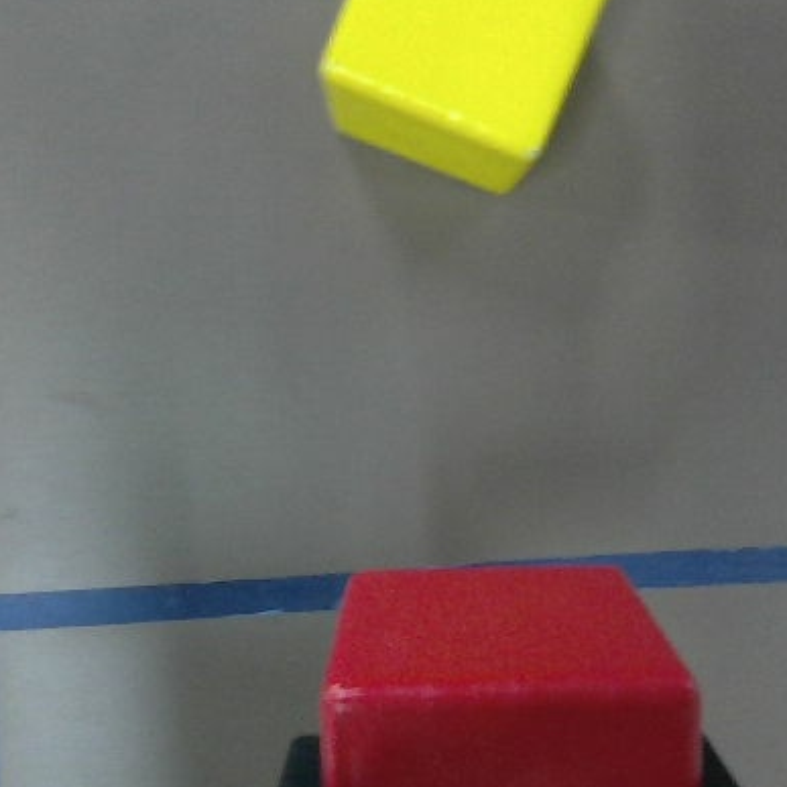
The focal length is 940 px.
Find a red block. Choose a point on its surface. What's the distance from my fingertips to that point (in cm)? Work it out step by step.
Where the fingertips would meet: at (495, 785), depth: about 16.0 cm
Red block: at (513, 722), depth: about 12.4 cm
Forward = object depth - fingertip depth = 12.4 - 16.0 = -3.6 cm
Right of the fingertips: about 0.0 cm
Down from the fingertips: about -2.1 cm
Distance = sqrt(forward^2 + right^2 + down^2) = sqrt((-3.6)^2 + 0.0^2 + (-2.1)^2) = 4.2 cm
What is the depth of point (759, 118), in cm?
24.5
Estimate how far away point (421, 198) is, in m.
0.245
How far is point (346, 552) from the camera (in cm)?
25.3
